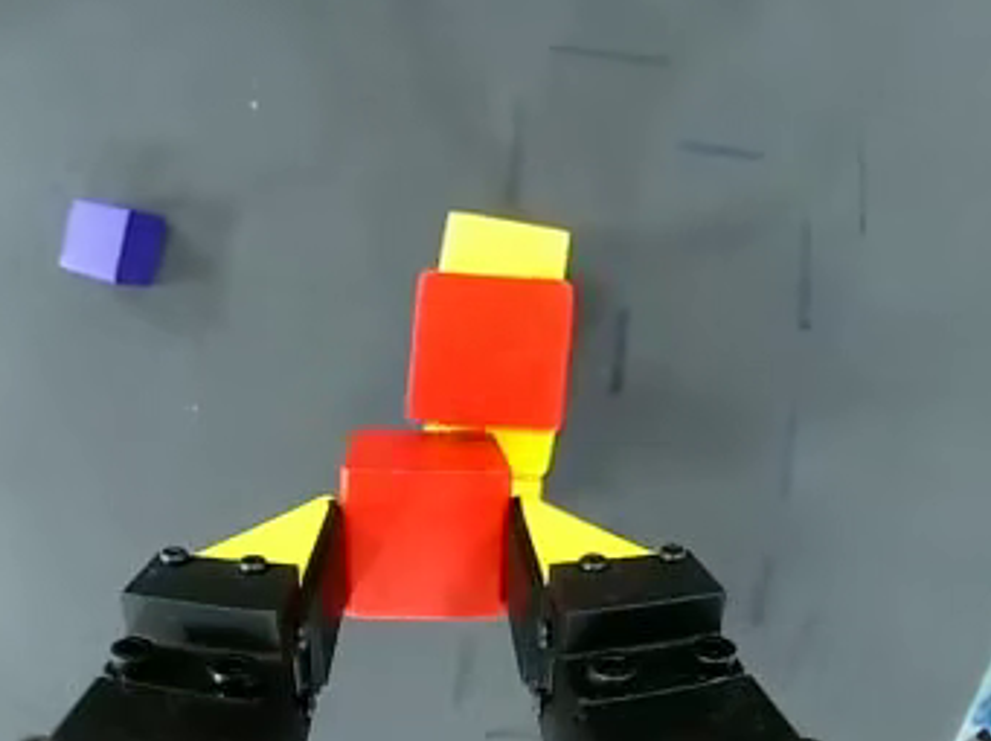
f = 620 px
**Tell me whether the purple cube at column 114, row 242 has to head closer to the camera or farther from the camera to reach the placed red cube at column 489, row 361.**
Closer

**left or right: which way does the purple cube at column 114, row 242 go to reach the placed red cube at column 489, row 361?**
Right

**So the gripper opens to 2 in. Is the placed red cube at column 489, row 361 too wide for it?**
No

**The placed red cube at column 489, row 361 won't move. To reach it, does the purple cube at column 114, row 242 go up or down in the image?**
Down

